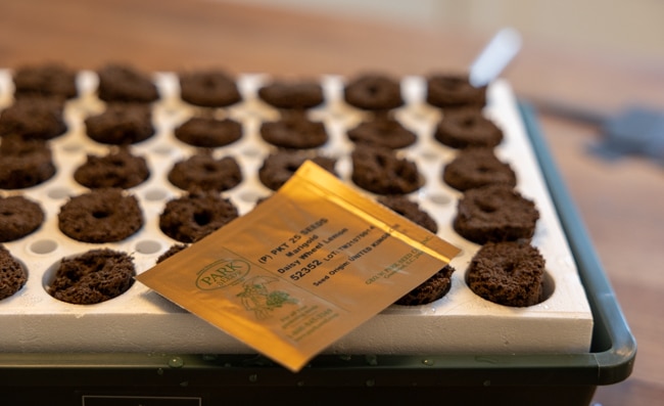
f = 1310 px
The yellow foil seed envelope has a depth from the camera of 45.0 centimetres.
A straight line from the yellow foil seed envelope at (299, 269) to the spot at (219, 329) would be 3.5 centimetres long.
The distance between the camera and the spot at (100, 305) comes out to 44.4 centimetres.
The spot at (220, 162) and the spot at (207, 239) are 7.4 centimetres apart.
The distance between the camera and the spot at (219, 329) comes out to 43.8 centimetres.
The distance from the camera to the spot at (207, 239) is 46.3 centimetres.
